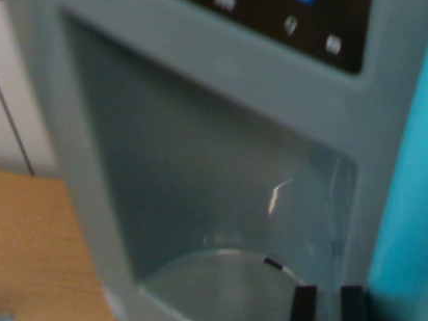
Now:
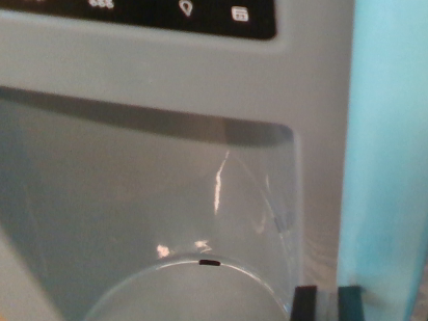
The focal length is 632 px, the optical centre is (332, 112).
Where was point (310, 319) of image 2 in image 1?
on the gripper
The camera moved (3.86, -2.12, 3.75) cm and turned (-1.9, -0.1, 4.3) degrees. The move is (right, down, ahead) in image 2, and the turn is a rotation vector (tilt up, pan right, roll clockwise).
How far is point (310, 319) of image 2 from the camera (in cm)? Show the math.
Match in image 1: it moves with the camera, so can't triangulate
Depth ≈ 13.0 cm
